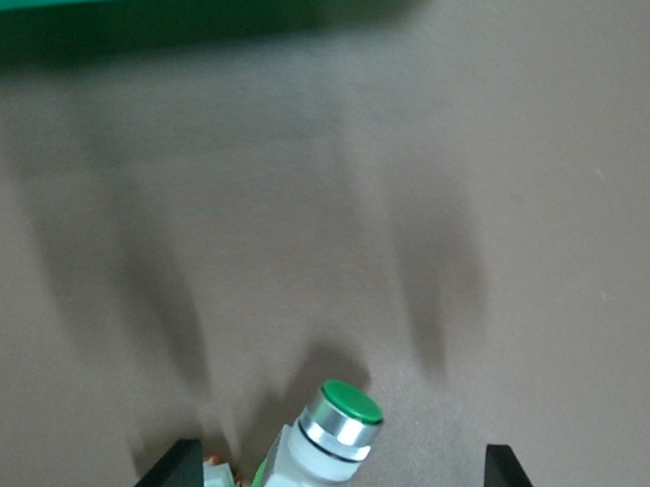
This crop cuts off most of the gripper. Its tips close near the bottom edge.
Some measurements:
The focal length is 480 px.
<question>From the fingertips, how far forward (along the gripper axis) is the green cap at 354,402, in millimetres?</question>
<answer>~8 mm</answer>
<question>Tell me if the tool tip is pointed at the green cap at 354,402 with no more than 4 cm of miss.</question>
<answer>yes</answer>
